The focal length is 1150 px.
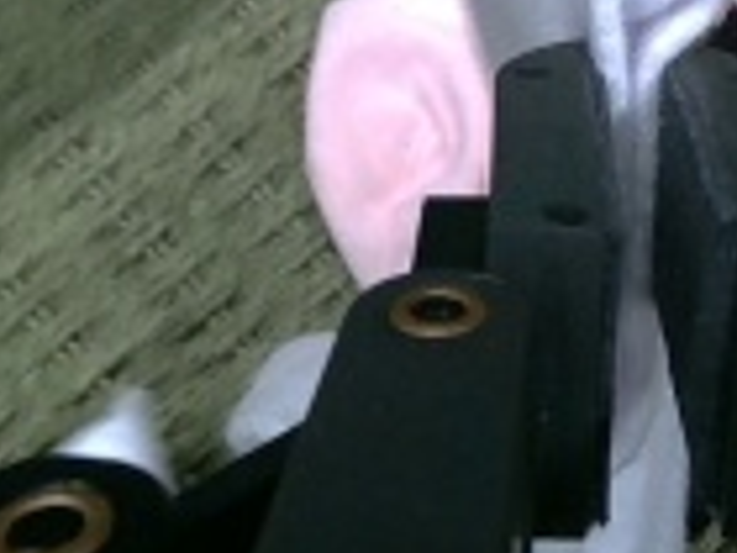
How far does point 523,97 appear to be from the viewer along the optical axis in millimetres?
106

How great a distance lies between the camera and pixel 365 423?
0.222 ft

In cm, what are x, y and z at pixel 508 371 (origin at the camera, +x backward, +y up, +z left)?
(-7.1, -0.6, -0.9)

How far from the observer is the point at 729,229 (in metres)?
0.08

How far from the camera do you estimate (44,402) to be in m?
0.27

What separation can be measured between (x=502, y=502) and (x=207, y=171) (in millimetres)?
216

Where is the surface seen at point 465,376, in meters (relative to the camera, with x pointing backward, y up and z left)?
(-0.071, -0.006, -0.006)

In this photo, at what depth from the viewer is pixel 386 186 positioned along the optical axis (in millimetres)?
254

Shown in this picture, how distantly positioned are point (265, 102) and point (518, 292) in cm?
19.8

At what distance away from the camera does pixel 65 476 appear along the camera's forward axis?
0.228ft

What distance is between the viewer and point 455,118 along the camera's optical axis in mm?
252

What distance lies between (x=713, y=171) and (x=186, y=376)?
0.19 m

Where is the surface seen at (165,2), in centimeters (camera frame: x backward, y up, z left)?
(-27.5, 6.5, 4.7)

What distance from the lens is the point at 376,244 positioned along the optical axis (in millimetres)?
253

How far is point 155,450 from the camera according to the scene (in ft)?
0.85
